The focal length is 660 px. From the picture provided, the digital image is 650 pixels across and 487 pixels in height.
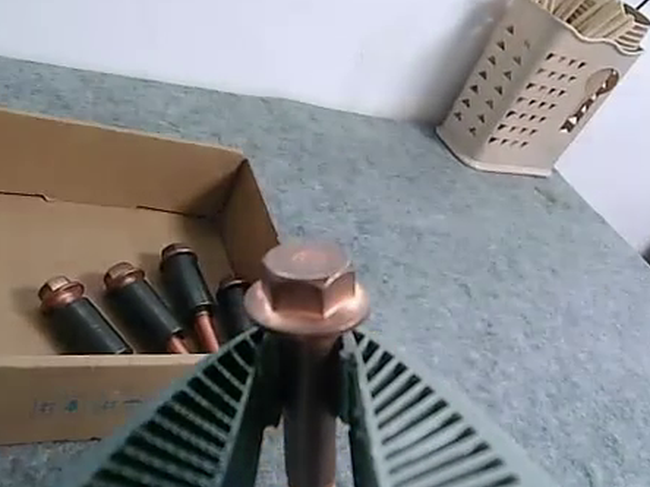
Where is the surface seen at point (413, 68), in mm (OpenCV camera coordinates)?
(84, -166, 621)

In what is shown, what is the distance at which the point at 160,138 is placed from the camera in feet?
1.173

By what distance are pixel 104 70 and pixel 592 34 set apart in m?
0.432

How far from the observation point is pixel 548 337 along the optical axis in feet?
1.579

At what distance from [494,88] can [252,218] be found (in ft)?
1.130

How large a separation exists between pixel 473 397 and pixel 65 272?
0.784 ft

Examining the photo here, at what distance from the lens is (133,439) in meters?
0.096

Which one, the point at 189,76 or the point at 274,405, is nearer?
the point at 274,405

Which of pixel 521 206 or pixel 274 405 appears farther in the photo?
pixel 521 206

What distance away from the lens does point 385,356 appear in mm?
117

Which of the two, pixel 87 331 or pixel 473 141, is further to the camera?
pixel 473 141

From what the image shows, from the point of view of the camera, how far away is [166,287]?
34.7 cm

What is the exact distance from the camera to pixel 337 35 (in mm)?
554

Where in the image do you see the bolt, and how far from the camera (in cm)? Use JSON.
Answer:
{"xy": [306, 310], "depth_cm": 11.8}

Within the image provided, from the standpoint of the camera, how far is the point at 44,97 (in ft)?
1.410

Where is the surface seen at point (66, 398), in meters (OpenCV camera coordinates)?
(-0.095, 0.057, 0.247)

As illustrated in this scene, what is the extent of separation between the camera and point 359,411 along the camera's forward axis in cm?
10.4

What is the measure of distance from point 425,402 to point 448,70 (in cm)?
58.5
